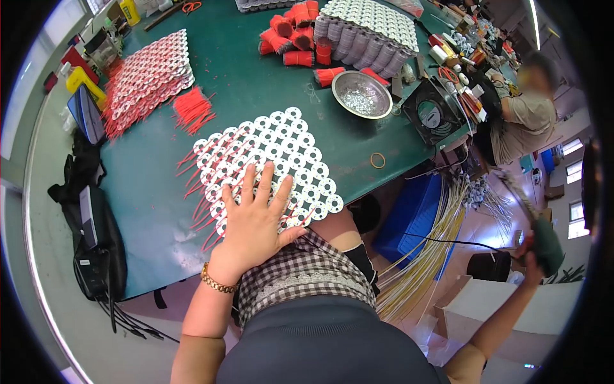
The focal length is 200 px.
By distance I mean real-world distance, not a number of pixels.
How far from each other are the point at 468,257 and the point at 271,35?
6.731 ft

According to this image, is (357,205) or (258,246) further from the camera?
(357,205)

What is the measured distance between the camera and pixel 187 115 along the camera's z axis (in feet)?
1.085

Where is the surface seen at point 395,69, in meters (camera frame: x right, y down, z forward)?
(0.227, -0.271, 0.360)

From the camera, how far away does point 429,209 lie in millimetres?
872

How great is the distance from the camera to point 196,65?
1.211 feet

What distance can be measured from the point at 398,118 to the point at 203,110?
1.403ft

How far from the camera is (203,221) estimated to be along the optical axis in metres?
0.300

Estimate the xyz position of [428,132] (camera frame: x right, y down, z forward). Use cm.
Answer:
(30.4, -12.4, 37.3)

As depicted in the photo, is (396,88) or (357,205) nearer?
(396,88)

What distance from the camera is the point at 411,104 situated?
14.98 inches

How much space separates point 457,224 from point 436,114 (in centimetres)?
89.9

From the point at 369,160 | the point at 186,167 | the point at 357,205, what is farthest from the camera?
the point at 357,205

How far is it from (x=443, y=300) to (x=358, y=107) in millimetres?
1552

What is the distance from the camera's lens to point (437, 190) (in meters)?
0.902

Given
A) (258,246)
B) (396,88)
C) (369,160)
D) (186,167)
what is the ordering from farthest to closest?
(396,88), (369,160), (186,167), (258,246)

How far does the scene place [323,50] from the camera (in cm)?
35.1

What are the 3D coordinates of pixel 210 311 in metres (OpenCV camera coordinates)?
(-0.135, 0.195, 0.237)

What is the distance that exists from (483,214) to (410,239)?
1437 mm

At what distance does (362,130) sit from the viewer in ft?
1.222

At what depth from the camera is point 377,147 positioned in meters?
0.368

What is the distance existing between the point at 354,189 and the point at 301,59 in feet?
1.001

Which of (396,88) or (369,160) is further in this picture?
(396,88)
